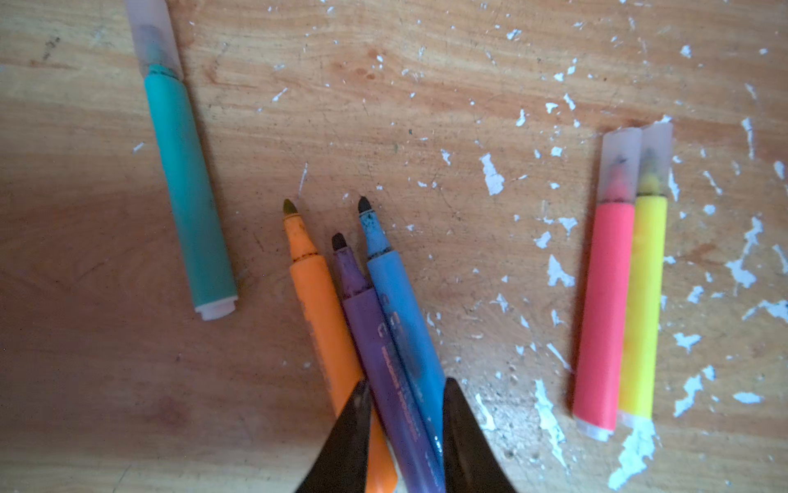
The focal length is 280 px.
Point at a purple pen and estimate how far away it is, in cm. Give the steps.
Pixel: (420, 466)
Edges: (365, 372), (399, 359)
Size in the image = √((399 - 365)² + (372 - 359)²) = 36 px
Actual size ≈ 1.5 cm
Depth = focal length · actual size / size in the image = 280 · 1.5 / 36 = 11.7 cm
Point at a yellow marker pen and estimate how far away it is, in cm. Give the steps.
Pixel: (638, 358)
Edges: (630, 273), (661, 276)
Size in the image = √((661 - 630)² + (276 - 273)²) = 31 px
Actual size ≈ 1.4 cm
Depth = focal length · actual size / size in the image = 280 · 1.4 / 31 = 12.6 cm
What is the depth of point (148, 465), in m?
0.113
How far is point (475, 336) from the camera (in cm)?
13.0
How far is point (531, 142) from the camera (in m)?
0.143
